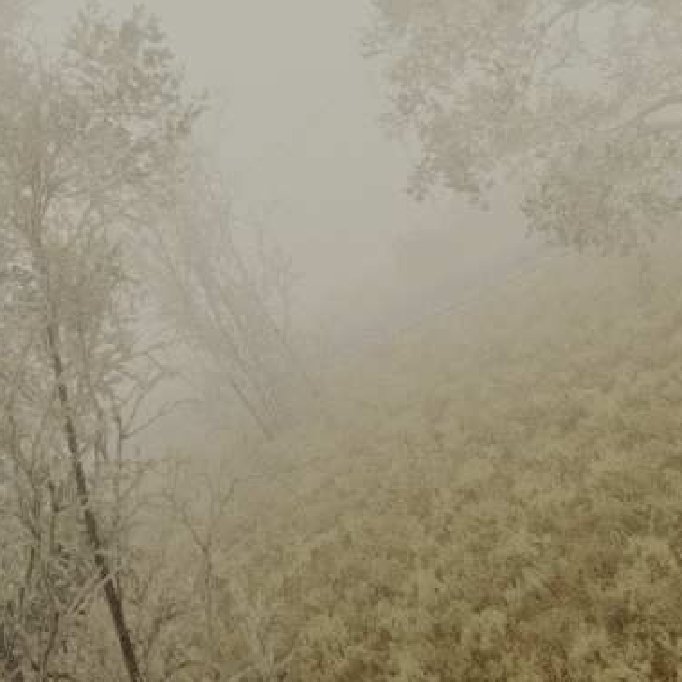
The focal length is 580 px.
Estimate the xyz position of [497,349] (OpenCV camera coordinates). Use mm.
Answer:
(3773, 160, 13992)

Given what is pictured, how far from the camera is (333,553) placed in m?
10.0

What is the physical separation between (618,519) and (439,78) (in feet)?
31.4

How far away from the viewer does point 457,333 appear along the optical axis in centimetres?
1873

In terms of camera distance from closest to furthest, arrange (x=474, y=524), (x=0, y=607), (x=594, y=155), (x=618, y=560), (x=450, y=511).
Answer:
(x=0, y=607), (x=618, y=560), (x=474, y=524), (x=450, y=511), (x=594, y=155)

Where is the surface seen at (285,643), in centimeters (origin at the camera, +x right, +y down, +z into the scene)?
(-74, 395, 804)

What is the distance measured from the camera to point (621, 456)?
766 centimetres

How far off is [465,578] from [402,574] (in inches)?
47.8

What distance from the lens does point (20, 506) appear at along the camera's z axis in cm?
436

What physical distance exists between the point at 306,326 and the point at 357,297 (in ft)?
13.4

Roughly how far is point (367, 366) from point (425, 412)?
672 cm

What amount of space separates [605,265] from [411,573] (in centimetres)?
1191

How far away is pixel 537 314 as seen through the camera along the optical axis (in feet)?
51.7

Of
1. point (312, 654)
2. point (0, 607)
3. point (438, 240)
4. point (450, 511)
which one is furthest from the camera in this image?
point (438, 240)

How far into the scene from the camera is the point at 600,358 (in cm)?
1096

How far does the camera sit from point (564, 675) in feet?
19.5

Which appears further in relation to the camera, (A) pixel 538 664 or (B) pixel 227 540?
(B) pixel 227 540

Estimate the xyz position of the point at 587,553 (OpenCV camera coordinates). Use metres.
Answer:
(2.68, 2.27, 6.56)

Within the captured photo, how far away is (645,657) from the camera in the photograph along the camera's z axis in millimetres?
5501

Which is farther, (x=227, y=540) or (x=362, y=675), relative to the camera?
(x=227, y=540)

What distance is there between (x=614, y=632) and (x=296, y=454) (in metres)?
9.63

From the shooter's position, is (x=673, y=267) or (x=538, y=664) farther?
(x=673, y=267)

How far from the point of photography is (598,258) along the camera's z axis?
1762 cm
